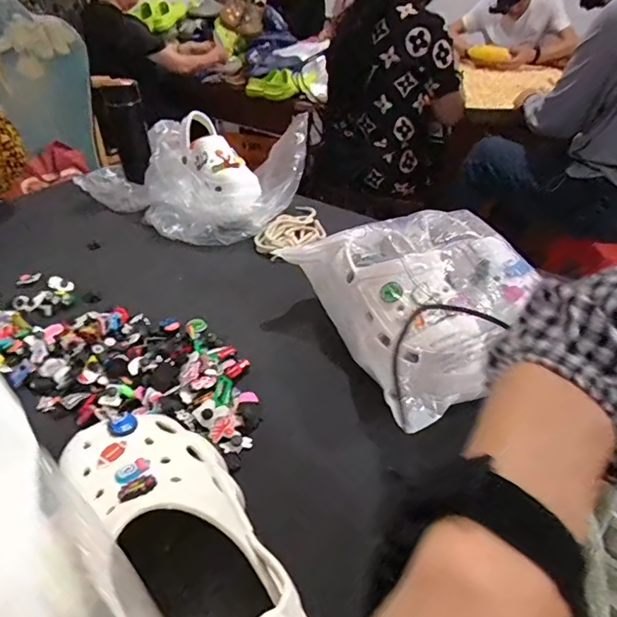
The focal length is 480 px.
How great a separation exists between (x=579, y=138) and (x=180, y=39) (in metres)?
1.974

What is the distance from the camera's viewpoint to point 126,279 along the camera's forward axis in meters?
0.704

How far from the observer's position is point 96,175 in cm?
98.5

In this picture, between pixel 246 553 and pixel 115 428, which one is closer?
pixel 246 553

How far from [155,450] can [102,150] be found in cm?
147.1

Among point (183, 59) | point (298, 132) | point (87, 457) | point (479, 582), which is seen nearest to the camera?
point (479, 582)

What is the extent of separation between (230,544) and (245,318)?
1.135 feet

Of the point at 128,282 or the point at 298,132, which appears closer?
the point at 128,282

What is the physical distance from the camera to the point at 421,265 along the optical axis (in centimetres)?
51.5

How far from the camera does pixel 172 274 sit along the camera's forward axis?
0.701 metres

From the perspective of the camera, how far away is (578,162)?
1246mm

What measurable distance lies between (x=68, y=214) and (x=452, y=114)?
50.75 inches

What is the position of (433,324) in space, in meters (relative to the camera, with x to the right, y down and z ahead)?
(0.125, 0.016, 0.482)

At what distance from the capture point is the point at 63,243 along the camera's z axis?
31.30 inches

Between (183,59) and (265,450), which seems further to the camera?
(183,59)

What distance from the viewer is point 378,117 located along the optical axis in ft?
4.900

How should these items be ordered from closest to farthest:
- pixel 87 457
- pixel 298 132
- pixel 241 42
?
pixel 87 457 < pixel 298 132 < pixel 241 42

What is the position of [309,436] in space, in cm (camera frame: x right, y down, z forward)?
(0.1, 12.7, 47.6)

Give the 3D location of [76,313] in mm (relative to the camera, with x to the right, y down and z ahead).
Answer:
(-310, 6, 643)

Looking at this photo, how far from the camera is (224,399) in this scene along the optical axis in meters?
0.494

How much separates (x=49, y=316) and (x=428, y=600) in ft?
2.010

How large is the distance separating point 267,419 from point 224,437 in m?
0.048

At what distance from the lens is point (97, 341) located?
1.842ft
